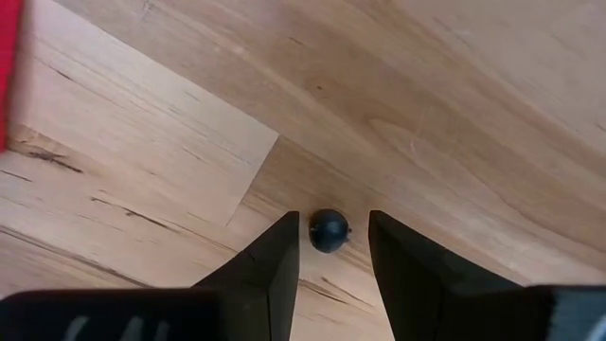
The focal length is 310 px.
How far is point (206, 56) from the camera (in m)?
0.10
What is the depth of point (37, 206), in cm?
12.0
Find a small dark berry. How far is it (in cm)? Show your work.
Position in the image: (329, 230)
Edges: (329, 208), (329, 253)
Size in the image = 253 - 208 = 45 px
True size ~ 1.7 cm
Depth = focal length * true size / size in the image = 310 * 1.7 / 45 = 11.7 cm
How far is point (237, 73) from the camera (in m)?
0.10
